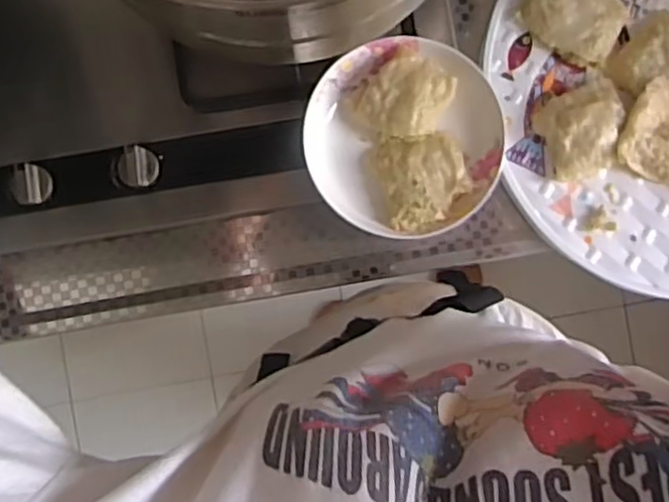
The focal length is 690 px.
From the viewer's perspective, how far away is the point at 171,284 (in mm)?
950

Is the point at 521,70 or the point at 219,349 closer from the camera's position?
the point at 521,70

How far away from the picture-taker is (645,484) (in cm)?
28.6

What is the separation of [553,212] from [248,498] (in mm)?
481

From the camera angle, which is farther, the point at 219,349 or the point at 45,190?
the point at 219,349

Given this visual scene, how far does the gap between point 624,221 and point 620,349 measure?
0.966 meters

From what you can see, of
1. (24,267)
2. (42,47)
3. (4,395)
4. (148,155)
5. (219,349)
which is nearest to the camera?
(4,395)

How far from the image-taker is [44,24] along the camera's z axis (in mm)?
768

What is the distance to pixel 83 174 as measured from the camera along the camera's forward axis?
686mm

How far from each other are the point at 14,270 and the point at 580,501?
79.8 cm

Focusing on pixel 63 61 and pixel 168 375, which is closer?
pixel 63 61

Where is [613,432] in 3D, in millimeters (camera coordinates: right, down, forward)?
(124, 81, 304)

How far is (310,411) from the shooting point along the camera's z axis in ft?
1.018

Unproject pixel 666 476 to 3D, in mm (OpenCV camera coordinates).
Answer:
(138, 94, 282)

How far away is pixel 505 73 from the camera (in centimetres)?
66.4

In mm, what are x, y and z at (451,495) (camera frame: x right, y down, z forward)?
(51, 106, 298)

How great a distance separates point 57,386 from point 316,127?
1.129m

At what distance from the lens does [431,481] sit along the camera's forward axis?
30.6cm

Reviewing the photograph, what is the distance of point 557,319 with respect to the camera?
1.561 m

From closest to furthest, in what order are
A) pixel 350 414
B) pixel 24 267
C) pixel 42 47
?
pixel 350 414
pixel 42 47
pixel 24 267

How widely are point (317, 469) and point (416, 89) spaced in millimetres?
429

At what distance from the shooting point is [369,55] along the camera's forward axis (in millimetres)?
646

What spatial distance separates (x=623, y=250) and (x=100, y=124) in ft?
1.988
